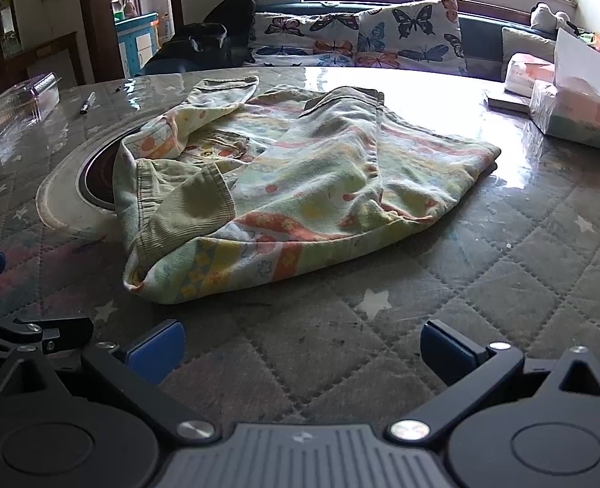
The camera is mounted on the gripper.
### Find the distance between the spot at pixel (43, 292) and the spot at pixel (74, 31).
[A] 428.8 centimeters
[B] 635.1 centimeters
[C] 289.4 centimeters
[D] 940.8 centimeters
[C]

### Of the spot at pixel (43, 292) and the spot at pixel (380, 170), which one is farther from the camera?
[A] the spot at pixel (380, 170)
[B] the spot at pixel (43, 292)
[A]

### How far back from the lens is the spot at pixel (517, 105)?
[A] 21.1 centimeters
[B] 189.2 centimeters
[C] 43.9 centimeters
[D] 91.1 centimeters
[C]

